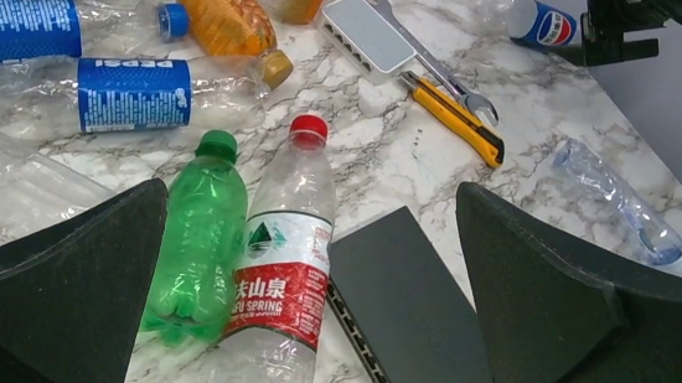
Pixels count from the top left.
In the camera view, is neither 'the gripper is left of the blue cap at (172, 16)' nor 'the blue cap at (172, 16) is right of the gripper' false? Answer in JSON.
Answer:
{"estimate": "no"}
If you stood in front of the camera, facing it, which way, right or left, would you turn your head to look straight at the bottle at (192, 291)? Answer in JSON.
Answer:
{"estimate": "right"}
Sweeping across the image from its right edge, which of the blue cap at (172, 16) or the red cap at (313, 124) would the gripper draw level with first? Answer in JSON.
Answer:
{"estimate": "the red cap"}
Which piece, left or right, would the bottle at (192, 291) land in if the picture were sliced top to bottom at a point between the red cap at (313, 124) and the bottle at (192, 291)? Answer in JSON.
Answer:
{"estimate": "left"}
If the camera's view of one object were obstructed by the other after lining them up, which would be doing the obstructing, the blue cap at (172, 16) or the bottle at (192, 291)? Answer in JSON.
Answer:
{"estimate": "the bottle"}
